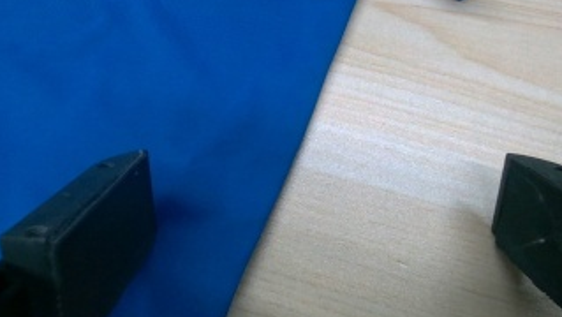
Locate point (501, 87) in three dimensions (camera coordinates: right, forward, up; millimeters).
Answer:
(70, 118, 23)

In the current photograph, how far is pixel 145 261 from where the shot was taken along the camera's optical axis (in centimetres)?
9.4

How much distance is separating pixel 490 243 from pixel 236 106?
0.079 m

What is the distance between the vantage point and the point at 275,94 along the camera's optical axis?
0.118 metres

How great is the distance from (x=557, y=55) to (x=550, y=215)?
0.082 metres

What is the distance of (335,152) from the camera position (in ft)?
0.361

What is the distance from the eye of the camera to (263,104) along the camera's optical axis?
4.59 inches

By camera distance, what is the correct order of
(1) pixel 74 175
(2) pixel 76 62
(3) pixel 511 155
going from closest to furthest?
1. (3) pixel 511 155
2. (1) pixel 74 175
3. (2) pixel 76 62

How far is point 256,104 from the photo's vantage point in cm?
11.7

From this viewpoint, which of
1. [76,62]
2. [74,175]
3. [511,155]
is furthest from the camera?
[76,62]

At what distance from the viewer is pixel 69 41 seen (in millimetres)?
130

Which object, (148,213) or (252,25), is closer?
(148,213)

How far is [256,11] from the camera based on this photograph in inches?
5.27

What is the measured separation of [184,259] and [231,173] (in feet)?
0.084

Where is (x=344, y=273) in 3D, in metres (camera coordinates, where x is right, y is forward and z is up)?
(0.016, 0.096, -0.028)

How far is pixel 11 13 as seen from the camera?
0.137 metres

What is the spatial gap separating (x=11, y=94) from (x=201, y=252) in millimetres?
83

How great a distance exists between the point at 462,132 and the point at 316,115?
0.043 metres

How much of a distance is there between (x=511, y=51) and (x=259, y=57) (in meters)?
0.084

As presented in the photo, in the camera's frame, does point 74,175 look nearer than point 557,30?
Yes

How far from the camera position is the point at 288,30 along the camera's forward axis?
13.0cm

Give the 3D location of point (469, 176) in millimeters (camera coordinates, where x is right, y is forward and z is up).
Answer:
(53, 106, -5)

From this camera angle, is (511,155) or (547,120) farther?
(547,120)
